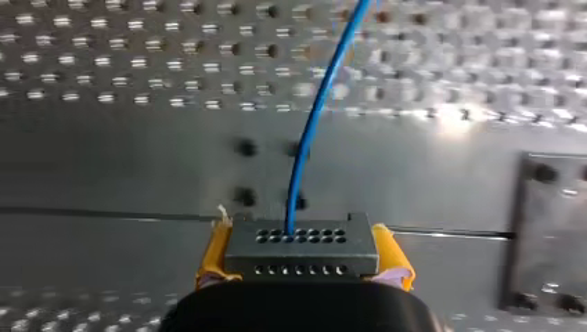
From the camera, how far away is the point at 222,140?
0.240 meters

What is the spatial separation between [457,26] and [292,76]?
9.2cm

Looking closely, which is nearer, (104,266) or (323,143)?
(323,143)

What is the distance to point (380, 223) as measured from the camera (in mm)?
250

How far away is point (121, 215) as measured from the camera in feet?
0.824

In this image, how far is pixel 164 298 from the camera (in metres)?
0.264

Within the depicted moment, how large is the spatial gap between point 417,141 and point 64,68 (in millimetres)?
201

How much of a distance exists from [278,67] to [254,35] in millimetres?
21

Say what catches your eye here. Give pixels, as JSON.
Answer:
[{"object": "blue cable", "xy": [314, 116]}, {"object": "dark grey connector", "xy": [301, 245]}]

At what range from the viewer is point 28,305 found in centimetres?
26.7

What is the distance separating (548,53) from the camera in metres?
0.227

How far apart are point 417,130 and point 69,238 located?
0.217 metres

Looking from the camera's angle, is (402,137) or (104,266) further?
(104,266)

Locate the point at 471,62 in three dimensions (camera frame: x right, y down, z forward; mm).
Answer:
(96, -63, 228)

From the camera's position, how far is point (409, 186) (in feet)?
0.801

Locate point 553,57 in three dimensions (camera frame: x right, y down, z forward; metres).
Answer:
(0.140, -0.065, 0.227)

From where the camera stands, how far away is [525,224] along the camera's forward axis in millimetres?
245
